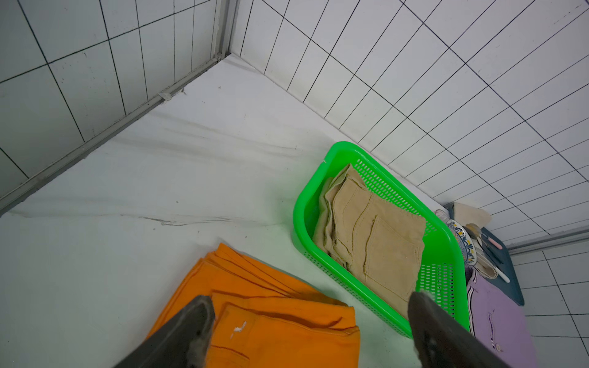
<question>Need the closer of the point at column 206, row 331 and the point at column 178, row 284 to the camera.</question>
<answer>the point at column 206, row 331</answer>
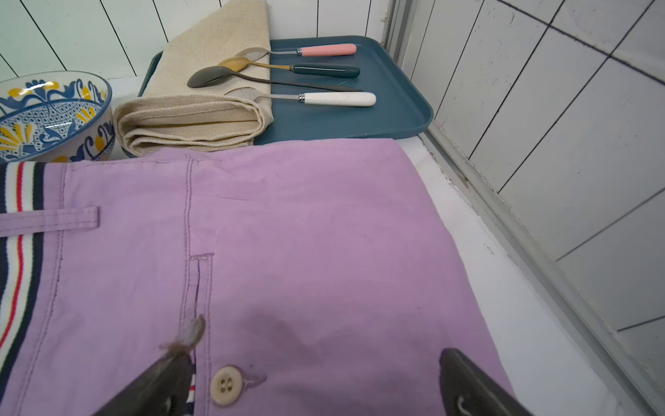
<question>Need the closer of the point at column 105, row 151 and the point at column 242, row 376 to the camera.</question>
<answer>the point at column 242, row 376</answer>
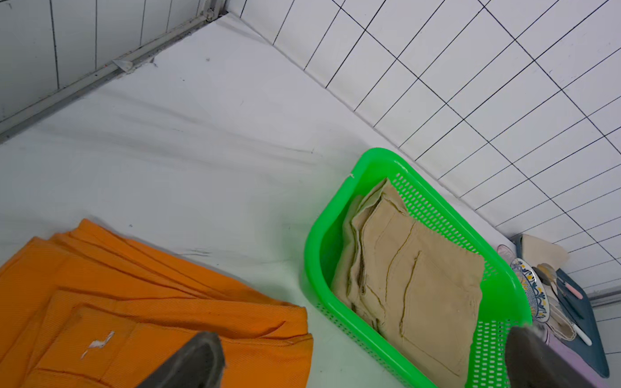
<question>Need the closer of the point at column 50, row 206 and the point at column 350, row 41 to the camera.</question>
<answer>the point at column 50, row 206</answer>
